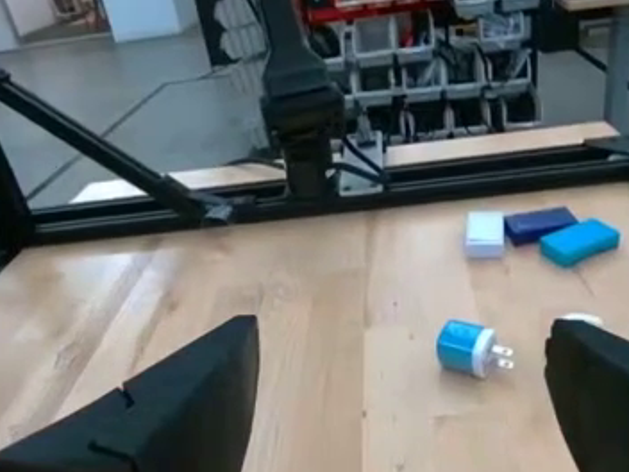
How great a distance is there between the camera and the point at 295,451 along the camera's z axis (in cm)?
37.1

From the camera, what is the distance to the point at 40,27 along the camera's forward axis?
17.073ft

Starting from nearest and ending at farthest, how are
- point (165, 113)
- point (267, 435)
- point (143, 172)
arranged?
1. point (267, 435)
2. point (143, 172)
3. point (165, 113)

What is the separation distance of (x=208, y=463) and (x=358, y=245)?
0.50 meters

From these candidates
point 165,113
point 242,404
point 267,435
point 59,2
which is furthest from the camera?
point 59,2

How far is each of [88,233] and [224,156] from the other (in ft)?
7.41

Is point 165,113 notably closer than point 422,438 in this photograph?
No

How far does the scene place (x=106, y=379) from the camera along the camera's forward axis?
465 mm

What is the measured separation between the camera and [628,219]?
0.54 m

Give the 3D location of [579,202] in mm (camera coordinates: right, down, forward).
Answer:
(270, -34, 577)

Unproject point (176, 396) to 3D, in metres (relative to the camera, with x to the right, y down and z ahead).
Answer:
(-0.017, 0.020, 0.073)

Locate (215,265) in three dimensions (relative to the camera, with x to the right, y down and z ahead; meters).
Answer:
(-0.100, 0.030, 0.594)

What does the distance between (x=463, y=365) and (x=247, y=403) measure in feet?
1.06

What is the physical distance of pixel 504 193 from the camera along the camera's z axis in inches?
24.28

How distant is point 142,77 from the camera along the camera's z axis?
435.6 centimetres

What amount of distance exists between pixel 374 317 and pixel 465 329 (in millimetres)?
96

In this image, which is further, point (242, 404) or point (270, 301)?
point (270, 301)

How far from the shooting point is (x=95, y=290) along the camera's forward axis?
0.59 m

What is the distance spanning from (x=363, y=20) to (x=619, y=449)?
7.140ft

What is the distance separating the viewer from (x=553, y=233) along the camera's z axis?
51.0 cm

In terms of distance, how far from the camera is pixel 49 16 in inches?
204.07

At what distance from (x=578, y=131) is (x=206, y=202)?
1.567ft

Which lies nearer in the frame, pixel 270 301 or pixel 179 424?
pixel 179 424
